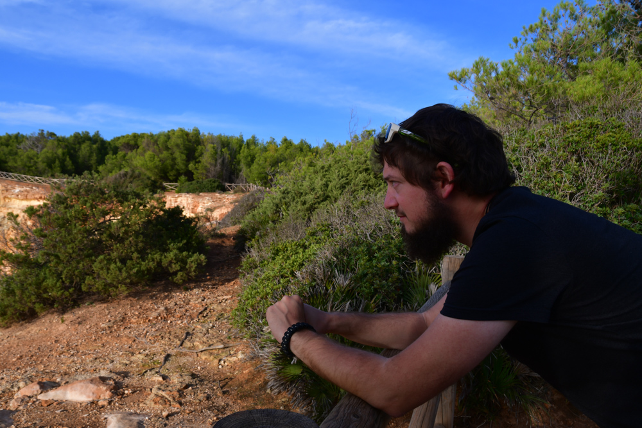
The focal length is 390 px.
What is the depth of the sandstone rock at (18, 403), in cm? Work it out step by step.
Opposite edges: (9, 409), (26, 396)
True size ≈ 18.9 cm
Size in pixels = √((26 - 9)² + (409 - 396)²) = 21 px
Depth = focal length × true size / size in pixels = 390 × 18.9 / 21 = 351.0 cm
